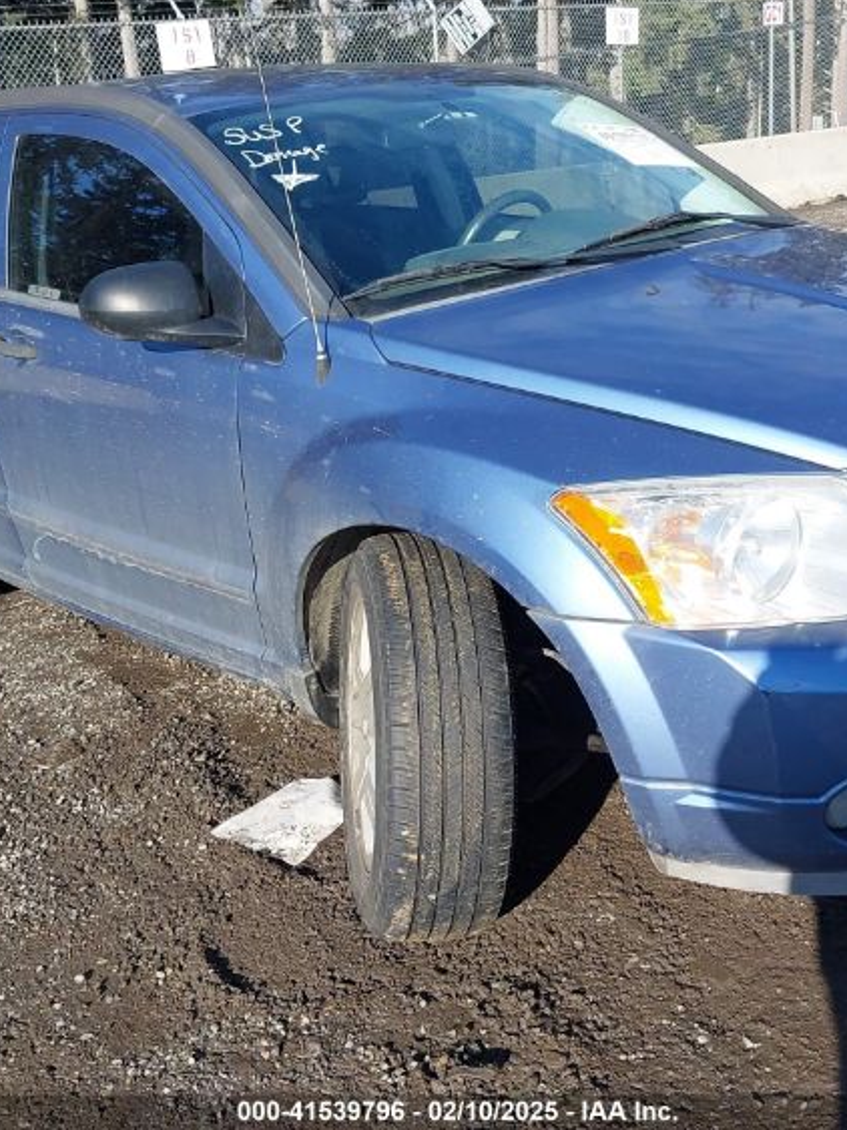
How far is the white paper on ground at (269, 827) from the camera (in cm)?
355.7
